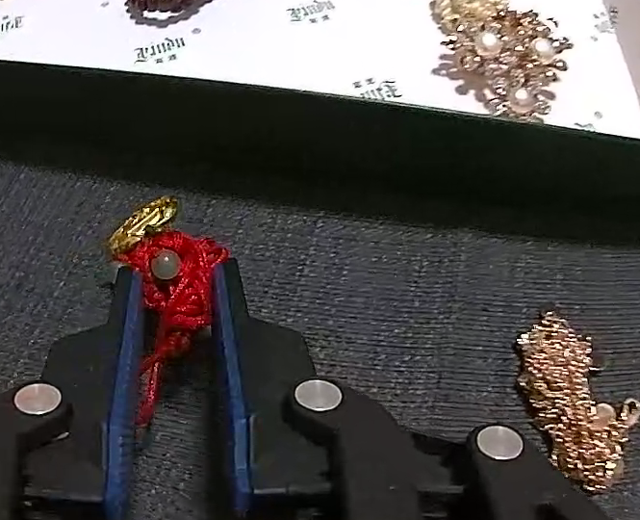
Q1. Estimate the camera's range to the spot at (19, 50). Report lengths in centimetres. Reply in plain English.
A1. Roughly 18.8 centimetres.

Q2. What depth does the camera see the spot at (569, 415) at in centimetres? Reply in plain English.
A2. About 13.3 centimetres from the camera.

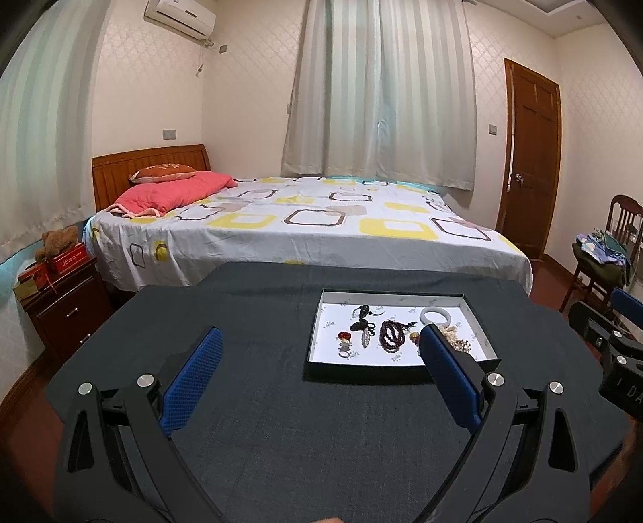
Q3. Estimate the camera's range to the spot at (181, 236). Report lengths in centimetres. Reply in plain English.
A3. Roughly 80.7 centimetres.

Q4. What depth does the camera see the spot at (402, 229) at in centimetres? Reply in plain English.
A4. About 78.3 centimetres from the camera.

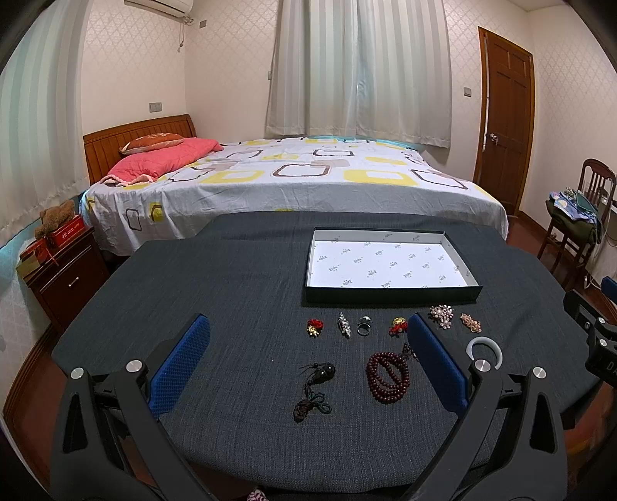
Q5. Estimate the camera's range to the spot at (492, 167). Report lengths in centimetres. Reply in plain English.
A5. Roughly 176.6 centimetres.

Q6. What depth does the camera see the spot at (203, 143) at in centimetres? Reply in plain English.
A6. About 146.2 centimetres from the camera.

